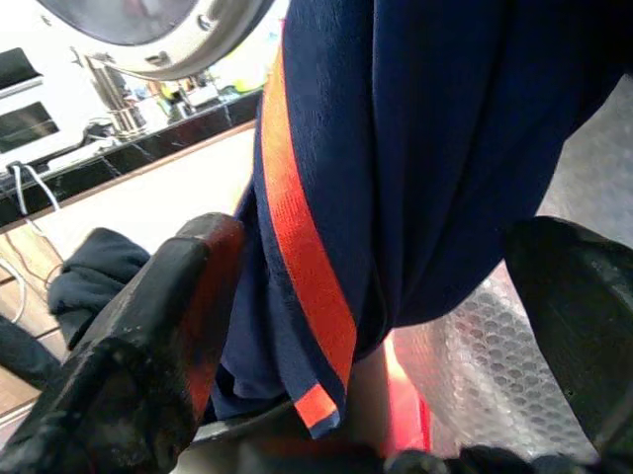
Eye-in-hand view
Could you estimate how far pixel (537, 228) is from the camera? A rough figure will do.
=> ~0.09 meters.
Which one is closer up, pixel (385, 21) or pixel (428, 171)?
=> Pixel (385, 21).
In this image, which is closer: pixel (293, 385) or pixel (566, 298)?
=> Pixel (566, 298).
